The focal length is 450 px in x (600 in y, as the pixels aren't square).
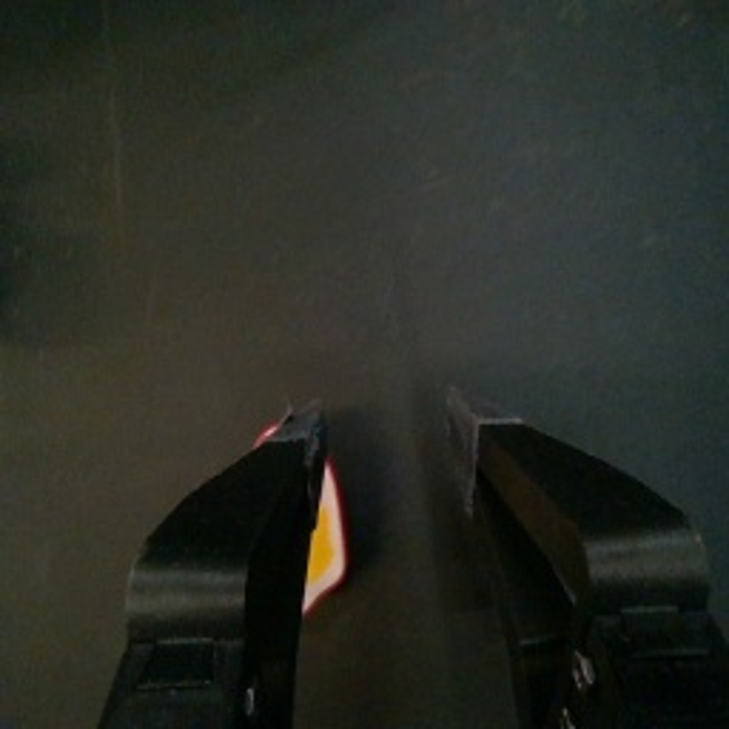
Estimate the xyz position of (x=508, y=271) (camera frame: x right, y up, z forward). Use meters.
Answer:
(0.059, 0.028, 0.185)

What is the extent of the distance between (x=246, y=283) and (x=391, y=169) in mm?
80

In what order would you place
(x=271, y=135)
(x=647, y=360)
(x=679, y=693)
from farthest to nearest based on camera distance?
(x=271, y=135) → (x=647, y=360) → (x=679, y=693)

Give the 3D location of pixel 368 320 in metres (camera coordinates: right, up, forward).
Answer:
(0.001, 0.014, 0.198)

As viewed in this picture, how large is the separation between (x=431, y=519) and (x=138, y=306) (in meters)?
0.169

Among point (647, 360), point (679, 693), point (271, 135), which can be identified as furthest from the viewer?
point (271, 135)

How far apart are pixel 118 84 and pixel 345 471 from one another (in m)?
0.217

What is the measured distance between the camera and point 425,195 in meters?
0.199

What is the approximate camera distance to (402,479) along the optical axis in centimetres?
18.6

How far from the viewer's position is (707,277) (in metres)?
0.166

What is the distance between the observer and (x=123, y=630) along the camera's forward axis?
2.78 inches

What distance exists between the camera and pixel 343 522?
189 mm

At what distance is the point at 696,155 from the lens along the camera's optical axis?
0.566ft

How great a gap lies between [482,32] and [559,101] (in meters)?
0.043

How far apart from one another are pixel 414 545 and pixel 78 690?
17.4cm

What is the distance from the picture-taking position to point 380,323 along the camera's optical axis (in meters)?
0.197

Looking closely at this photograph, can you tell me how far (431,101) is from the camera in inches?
8.05

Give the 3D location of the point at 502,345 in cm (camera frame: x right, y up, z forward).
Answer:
(5.5, 0.5, 18.2)

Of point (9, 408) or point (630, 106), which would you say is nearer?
point (630, 106)

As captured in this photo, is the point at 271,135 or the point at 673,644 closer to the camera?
the point at 673,644

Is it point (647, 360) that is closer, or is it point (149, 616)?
point (149, 616)

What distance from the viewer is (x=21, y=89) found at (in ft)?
0.913

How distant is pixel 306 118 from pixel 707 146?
17.2cm
